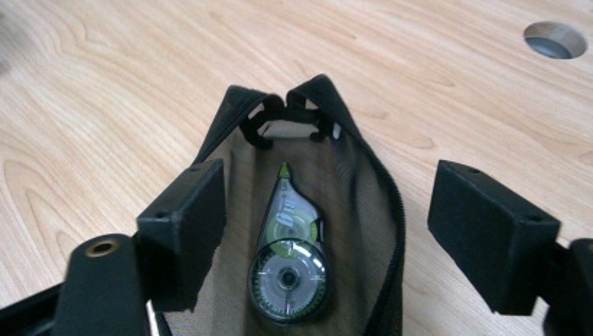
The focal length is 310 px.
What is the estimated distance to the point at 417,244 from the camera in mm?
197

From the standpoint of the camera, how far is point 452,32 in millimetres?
289

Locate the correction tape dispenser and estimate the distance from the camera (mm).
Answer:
[289, 260], 180 mm

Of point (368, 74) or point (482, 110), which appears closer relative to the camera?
point (482, 110)

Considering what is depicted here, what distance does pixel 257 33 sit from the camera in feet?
0.99

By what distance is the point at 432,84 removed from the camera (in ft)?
0.85

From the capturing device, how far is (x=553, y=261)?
0.07 meters

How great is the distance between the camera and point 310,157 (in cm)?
23.2

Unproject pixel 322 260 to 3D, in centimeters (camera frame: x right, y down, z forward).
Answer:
(1.5, 5.2, 17.8)

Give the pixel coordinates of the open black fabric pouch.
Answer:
(378, 189)

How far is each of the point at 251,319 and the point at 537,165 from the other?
21.8cm

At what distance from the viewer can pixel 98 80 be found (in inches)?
11.24

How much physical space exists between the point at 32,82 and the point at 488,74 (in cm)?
40.8

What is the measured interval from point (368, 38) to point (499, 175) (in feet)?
0.54

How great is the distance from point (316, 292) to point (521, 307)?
4.47 inches

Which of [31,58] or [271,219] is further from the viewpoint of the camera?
[31,58]

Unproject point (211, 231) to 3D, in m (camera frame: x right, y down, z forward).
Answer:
(-0.024, 0.018, 0.089)

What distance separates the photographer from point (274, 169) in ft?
0.75

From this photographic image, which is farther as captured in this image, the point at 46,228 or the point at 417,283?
the point at 46,228
